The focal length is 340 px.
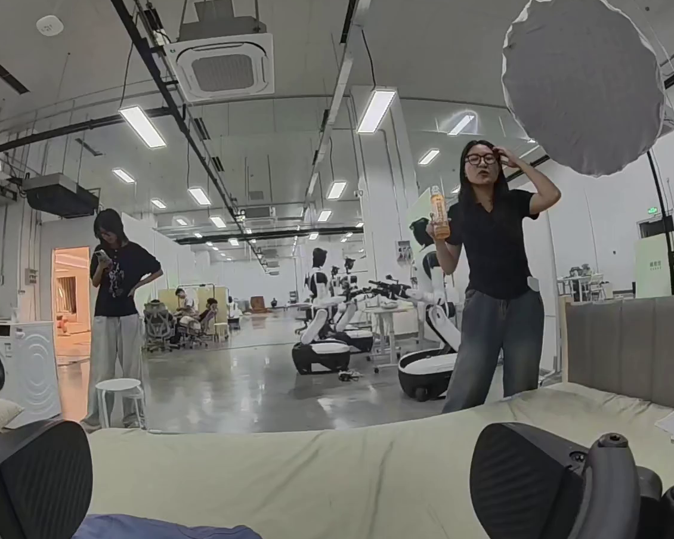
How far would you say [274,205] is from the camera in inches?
342.76

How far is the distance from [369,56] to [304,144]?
9.568 ft

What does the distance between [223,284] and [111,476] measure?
774.4cm

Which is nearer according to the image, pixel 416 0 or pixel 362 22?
pixel 362 22

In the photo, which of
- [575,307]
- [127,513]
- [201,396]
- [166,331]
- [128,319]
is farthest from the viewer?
[166,331]

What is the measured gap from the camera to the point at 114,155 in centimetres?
701.9

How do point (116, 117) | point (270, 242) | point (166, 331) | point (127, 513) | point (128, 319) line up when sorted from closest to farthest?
point (127, 513) < point (128, 319) < point (116, 117) < point (166, 331) < point (270, 242)

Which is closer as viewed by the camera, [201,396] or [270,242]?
[201,396]

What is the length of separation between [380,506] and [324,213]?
830.5 cm

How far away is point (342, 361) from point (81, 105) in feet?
22.604

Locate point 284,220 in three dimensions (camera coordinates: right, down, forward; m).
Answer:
(-1.383, -1.308, 8.827)

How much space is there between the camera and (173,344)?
21.418 ft

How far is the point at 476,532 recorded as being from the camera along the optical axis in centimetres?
48.8

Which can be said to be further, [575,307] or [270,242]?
[270,242]

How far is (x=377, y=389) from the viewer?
321.6 centimetres

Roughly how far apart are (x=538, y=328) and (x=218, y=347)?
663.5 cm

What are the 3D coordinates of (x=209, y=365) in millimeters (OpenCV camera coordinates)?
(-2015, 1569, 5053)

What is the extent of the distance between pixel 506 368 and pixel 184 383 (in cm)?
379.1

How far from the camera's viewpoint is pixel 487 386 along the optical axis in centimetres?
136.4

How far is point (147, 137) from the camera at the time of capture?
4.170m

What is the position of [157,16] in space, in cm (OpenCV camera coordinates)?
(-261.2, -394.9, 373.6)

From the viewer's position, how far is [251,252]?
8.364 metres

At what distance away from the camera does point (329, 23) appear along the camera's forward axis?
15.396 ft
